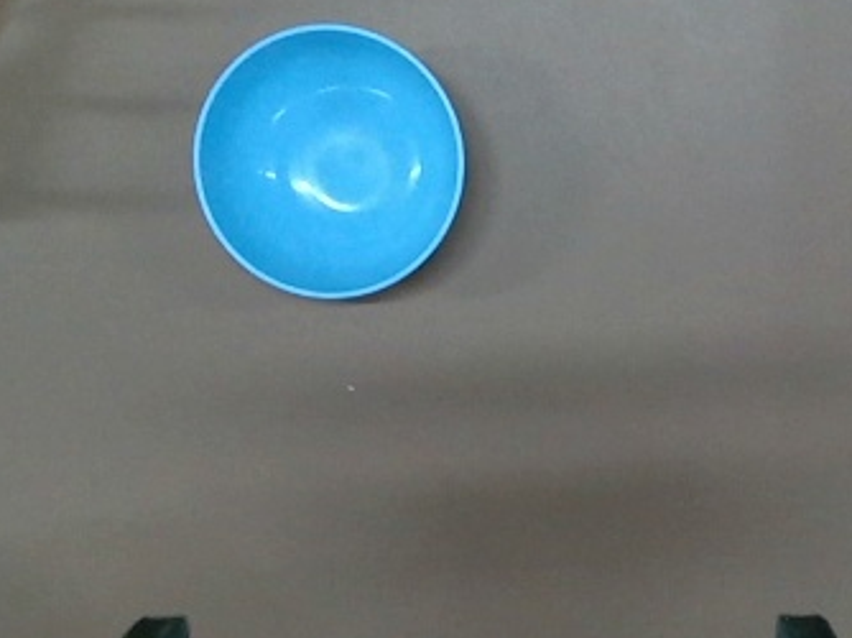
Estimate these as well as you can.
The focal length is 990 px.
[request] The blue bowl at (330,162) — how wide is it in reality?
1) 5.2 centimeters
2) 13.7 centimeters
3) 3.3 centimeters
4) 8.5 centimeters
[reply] 2
